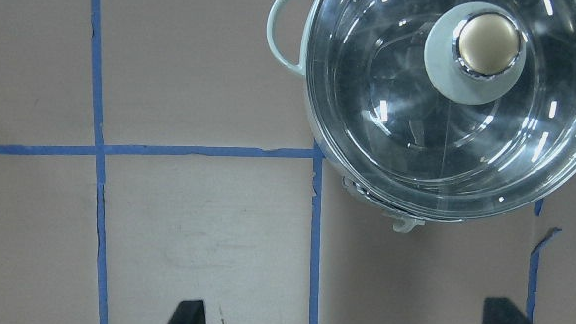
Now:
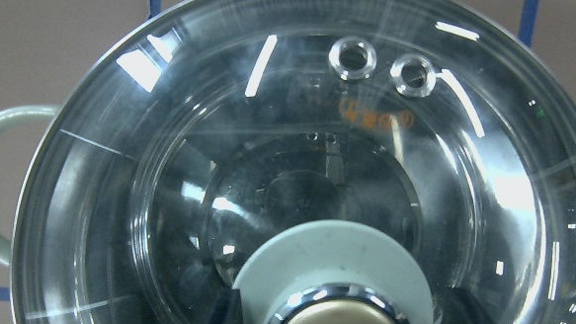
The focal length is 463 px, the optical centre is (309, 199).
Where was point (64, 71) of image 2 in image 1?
[270, 6]
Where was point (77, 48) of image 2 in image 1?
out of view
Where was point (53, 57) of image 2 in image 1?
out of view
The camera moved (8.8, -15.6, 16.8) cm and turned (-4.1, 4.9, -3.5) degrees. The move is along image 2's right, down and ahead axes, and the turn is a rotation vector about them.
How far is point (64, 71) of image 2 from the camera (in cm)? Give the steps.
Match in image 1: (270, 6)
Lens distortion: small
Without the rotation = (270, 6) rotated by (4.1, -4.9, 3.5) degrees = (241, -40)
Disparity in x = 241 − 64 = 177 px
Pixels from centre = 241 − 309 = -68 px
Depth = (focal length × move right − pixels from centre × move ahead) / disparity = (463 × 8.8 − (-68) × 16.8) / 177 = (4074.4 − (-1142.4)) / 177 = 5216.8 / 177 = 29.5 cm
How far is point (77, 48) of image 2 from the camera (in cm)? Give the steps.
Match in image 1: out of view, so can't triangulate
Estimated depth ≈ 28.9 cm
